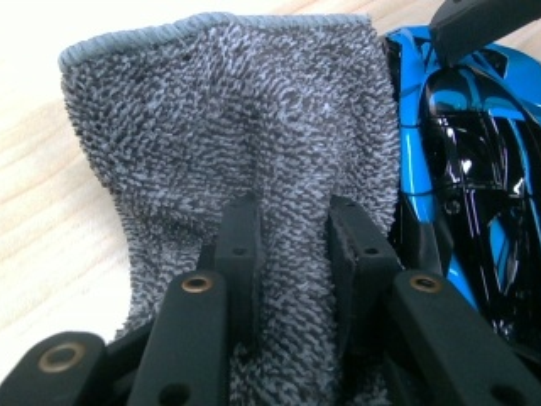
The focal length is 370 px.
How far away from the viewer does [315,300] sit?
8.2cm

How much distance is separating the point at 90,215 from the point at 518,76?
16.3cm

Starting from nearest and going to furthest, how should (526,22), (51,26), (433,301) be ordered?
(433,301) < (526,22) < (51,26)

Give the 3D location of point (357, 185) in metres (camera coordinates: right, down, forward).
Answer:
(0.023, -0.005, 0.100)

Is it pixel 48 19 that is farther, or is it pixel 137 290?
pixel 48 19

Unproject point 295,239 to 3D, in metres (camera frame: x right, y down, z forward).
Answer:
(0.006, 0.009, 0.087)

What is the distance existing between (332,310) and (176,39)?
7.3 centimetres

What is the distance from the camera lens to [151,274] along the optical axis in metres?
0.10

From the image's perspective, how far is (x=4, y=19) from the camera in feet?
0.47

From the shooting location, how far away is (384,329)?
74 millimetres

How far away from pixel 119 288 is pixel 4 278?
3.5 centimetres

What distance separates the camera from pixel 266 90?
0.295 feet

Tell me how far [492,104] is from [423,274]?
91 mm

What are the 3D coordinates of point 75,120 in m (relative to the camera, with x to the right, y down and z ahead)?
(-0.047, -0.020, 0.087)

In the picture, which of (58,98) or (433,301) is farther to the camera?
(58,98)

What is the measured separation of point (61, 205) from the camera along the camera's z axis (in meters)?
0.12

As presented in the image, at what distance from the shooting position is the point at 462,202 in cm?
10.8

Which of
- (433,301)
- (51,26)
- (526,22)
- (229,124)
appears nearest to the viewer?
(433,301)

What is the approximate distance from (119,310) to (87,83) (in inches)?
2.43

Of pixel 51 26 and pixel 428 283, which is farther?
pixel 51 26

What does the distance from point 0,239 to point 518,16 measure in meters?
0.18

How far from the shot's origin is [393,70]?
13.1 centimetres

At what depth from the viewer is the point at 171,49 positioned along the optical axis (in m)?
0.09
